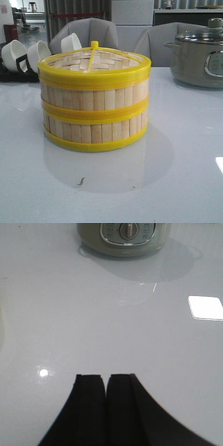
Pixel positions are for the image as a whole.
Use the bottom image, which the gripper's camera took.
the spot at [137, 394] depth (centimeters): 10.3
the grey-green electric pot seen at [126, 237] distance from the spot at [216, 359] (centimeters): 31.3
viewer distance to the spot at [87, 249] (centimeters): 60.6
